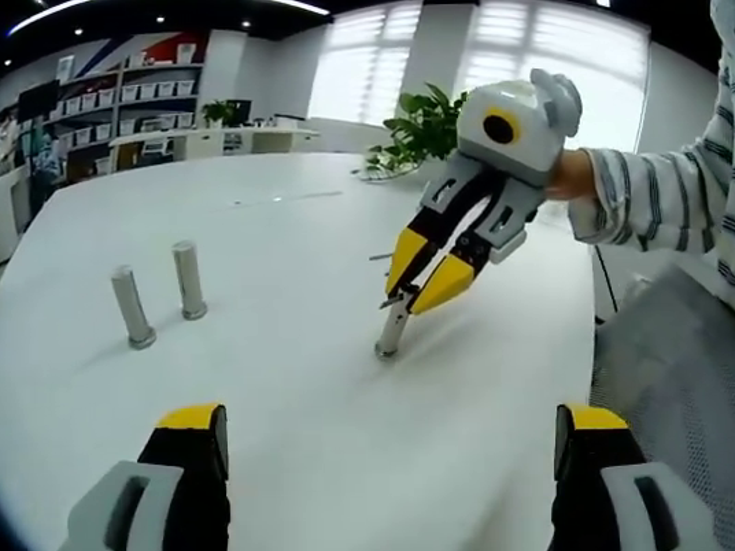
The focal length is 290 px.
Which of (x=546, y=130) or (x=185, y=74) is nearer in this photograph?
(x=546, y=130)

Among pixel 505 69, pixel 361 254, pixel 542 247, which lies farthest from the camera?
pixel 505 69

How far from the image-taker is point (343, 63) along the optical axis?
10.334ft

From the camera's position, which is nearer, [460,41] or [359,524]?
[359,524]

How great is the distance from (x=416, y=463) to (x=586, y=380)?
8.55 inches

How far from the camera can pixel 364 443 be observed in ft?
0.517

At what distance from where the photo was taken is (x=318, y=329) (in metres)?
0.244

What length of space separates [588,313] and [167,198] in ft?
2.621

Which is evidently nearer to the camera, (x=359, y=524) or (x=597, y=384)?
(x=359, y=524)

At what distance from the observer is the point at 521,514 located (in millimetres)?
113

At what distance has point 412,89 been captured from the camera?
8.440 feet

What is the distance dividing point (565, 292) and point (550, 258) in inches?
7.13

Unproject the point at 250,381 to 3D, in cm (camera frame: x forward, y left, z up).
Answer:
(18.2, 8.3, -7.3)

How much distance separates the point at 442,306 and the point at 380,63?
3574 mm

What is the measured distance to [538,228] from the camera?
32.03 inches

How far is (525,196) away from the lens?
182 millimetres

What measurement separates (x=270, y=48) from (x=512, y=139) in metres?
5.985

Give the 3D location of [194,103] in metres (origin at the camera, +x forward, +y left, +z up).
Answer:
(3.543, 2.912, 2.843)

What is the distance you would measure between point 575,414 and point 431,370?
0.147 m

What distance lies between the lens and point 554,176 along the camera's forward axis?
18.6 cm

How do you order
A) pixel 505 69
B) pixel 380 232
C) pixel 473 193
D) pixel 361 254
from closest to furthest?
pixel 473 193 → pixel 361 254 → pixel 380 232 → pixel 505 69

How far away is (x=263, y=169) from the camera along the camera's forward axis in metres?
0.775

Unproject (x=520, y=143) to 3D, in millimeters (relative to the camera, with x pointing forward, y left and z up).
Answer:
(156, -98, 87)
